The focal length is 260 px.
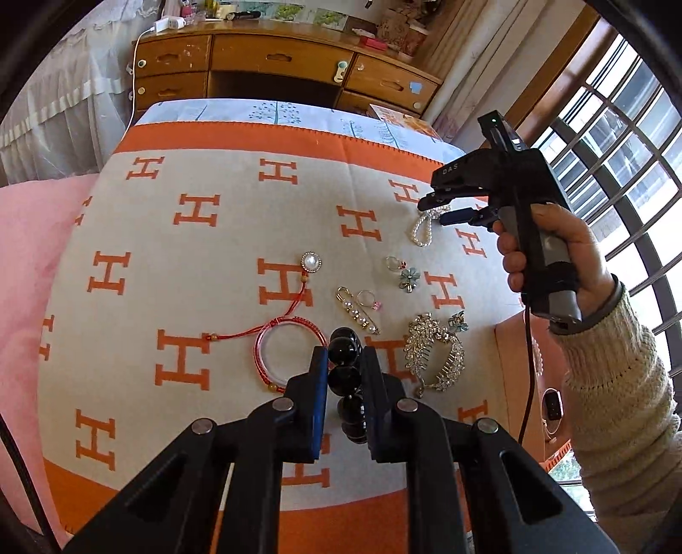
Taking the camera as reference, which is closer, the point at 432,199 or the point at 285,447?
the point at 285,447

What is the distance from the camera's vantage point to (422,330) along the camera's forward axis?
0.241 m

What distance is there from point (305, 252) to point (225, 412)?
157mm

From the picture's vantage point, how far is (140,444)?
12.7 cm

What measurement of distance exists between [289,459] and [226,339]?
14.3 cm

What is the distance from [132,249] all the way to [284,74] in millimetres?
864

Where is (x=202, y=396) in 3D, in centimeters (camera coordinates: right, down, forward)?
(-10.0, 7.8, 16.2)

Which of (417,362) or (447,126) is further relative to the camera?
(447,126)

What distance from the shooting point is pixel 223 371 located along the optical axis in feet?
0.576

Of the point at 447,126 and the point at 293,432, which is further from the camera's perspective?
the point at 447,126

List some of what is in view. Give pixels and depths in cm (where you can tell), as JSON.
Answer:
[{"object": "pink tray", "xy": [507, 341], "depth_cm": 25.2}, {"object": "pearl pendant", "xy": [311, 261], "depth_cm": 24.0}, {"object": "wooden dresser", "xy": [277, 60]}, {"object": "red cord bracelet", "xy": [277, 358]}, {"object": "black bead bracelet", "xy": [344, 377]}, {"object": "crystal leaf hair comb", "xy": [435, 358], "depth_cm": 23.4}]

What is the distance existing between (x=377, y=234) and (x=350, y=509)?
27.0 centimetres

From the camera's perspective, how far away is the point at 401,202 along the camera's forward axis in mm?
323

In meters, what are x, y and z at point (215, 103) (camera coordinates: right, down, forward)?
(-0.212, -0.316, 0.326)

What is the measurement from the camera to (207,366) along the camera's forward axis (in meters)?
0.173

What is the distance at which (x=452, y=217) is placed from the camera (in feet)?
1.006

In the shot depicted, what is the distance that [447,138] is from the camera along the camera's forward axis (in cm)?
89.6

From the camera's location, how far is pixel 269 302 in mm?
212
